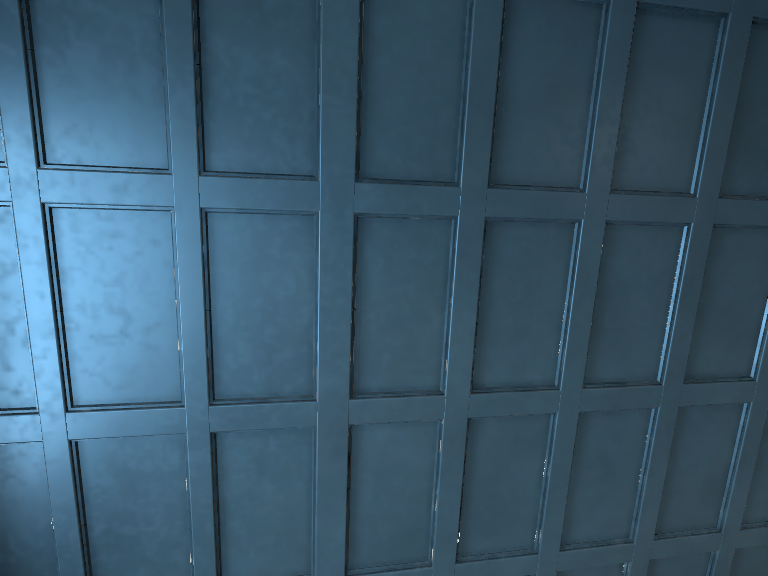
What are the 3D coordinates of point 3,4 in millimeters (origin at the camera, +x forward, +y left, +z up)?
(714, 596, 444)

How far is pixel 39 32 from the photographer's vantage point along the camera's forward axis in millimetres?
743

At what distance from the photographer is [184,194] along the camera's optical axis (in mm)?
820

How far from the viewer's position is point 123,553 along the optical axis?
37.90 inches

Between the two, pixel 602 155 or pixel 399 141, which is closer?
pixel 399 141

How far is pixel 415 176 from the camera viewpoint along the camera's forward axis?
2.971 ft

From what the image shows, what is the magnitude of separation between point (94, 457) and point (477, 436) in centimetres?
80.9

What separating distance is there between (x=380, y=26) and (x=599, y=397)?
936 millimetres

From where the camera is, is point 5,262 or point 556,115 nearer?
point 5,262

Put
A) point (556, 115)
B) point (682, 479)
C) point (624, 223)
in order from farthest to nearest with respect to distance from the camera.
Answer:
point (682, 479) > point (624, 223) > point (556, 115)

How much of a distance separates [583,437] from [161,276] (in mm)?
1021

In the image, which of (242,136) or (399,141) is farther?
(399,141)

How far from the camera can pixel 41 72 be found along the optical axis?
755 millimetres

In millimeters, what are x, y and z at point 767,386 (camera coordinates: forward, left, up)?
(1170, -985, -253)

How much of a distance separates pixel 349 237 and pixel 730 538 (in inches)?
53.19

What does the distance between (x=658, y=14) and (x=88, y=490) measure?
1.504m

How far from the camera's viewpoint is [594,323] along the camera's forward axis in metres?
1.054

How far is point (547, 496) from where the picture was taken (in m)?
1.116

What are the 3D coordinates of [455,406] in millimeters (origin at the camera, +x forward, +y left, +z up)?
(1015, -159, -264)

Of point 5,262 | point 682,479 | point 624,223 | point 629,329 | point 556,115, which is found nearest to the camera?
point 5,262

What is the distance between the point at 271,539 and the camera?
102.0 cm

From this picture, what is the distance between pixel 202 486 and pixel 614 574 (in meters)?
1.103

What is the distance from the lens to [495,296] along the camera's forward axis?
99.3 centimetres
